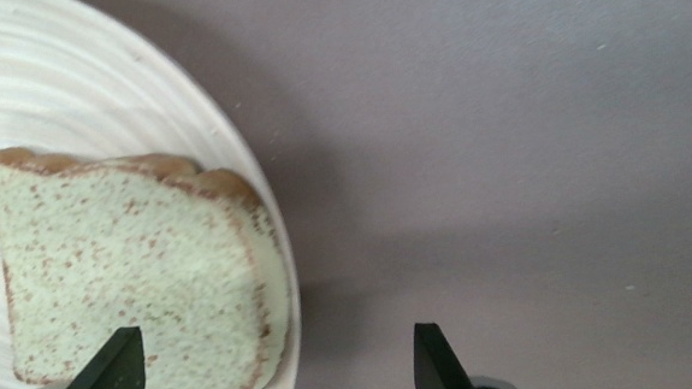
[request] From the middle of the image, which direction, right or left, should a sideways sweep go so that it meets the bread at <147, 241> on its way to the border?
[reply] left
[request] Would a gripper starting at the left edge of the image have less or more risk of hitting the bread at <147, 241> than one at the right edge?
[reply] more
